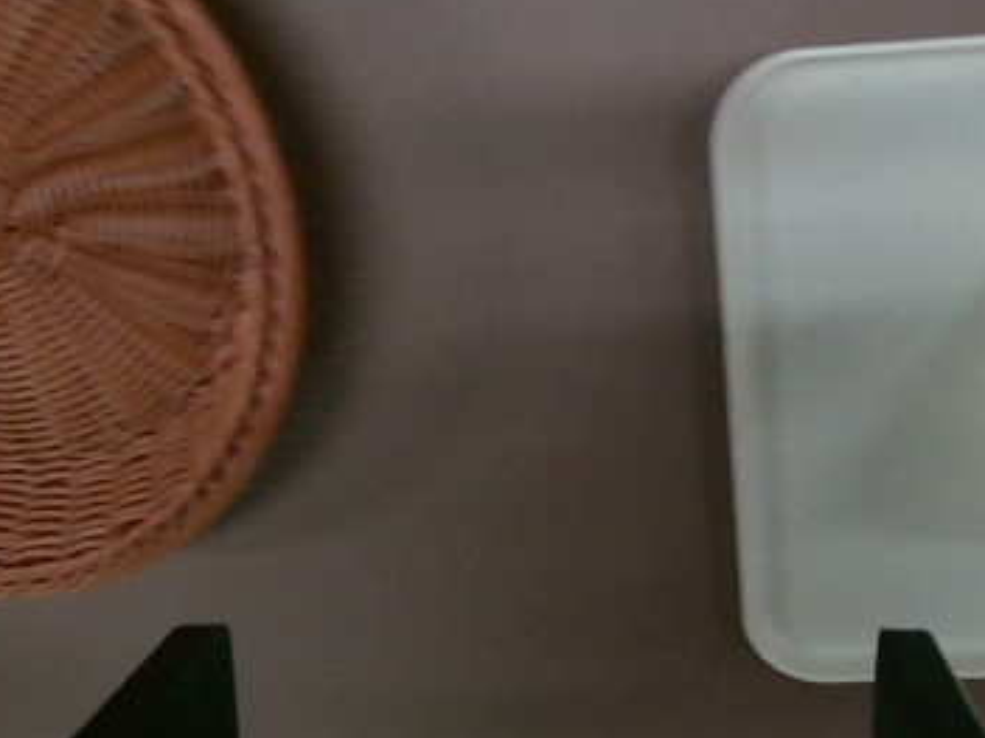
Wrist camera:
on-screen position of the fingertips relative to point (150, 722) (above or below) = above
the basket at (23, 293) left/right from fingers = left: 22.9 centimetres
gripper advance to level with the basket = 26.7 centimetres
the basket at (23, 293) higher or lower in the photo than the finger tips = higher
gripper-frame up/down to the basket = up: 0.8 centimetres
